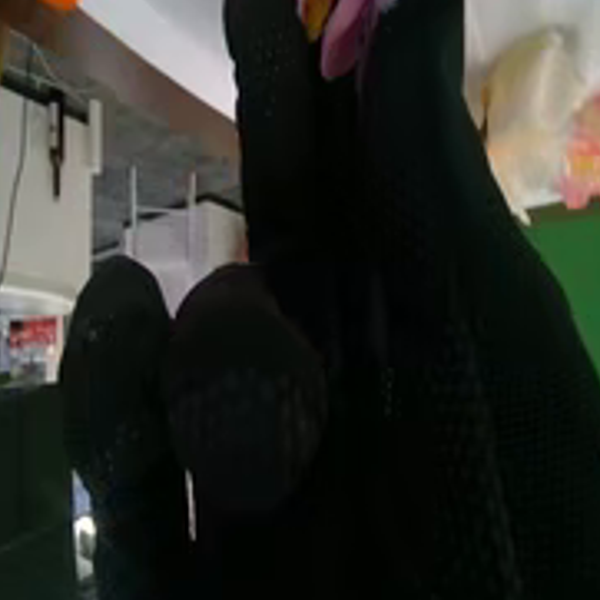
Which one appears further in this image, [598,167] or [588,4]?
[598,167]

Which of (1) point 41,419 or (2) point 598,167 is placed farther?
(1) point 41,419

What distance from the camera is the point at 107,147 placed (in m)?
2.199

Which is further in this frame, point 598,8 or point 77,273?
point 77,273

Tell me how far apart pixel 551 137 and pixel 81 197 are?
2140 millimetres

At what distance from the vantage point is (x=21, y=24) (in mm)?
120

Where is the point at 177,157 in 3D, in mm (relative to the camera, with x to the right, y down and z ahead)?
(-794, -516, 2377)

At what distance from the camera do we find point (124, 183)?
258.3cm

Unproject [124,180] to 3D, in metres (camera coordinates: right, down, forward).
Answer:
(-1.232, -0.469, 2.554)

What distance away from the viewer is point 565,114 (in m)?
0.145

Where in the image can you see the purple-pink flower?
(349,18)

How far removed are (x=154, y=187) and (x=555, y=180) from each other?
2.831 m

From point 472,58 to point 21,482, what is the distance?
792mm

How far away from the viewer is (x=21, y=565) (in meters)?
0.628

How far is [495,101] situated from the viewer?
15.0cm

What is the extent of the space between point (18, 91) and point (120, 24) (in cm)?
202.0

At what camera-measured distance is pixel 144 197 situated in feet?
9.199

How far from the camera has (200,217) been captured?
2.816m
